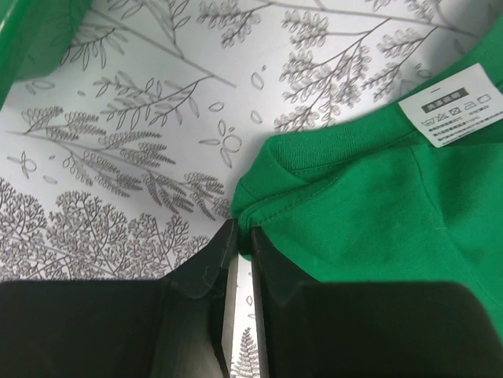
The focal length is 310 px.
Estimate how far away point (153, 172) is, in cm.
14.7
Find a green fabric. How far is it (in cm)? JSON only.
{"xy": [357, 200], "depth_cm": 14.5}
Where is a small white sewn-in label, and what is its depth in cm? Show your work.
Position in the image: (461, 104)
Edges: (441, 81), (468, 134)
Size in the image = sqrt((468 - 441)^2 + (134 - 81)^2) = 59 px
True size: about 2.6 cm
Depth = focal length * true size / size in the image = 310 * 2.6 / 59 = 13.7 cm
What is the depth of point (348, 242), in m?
0.151
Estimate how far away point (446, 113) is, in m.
0.129
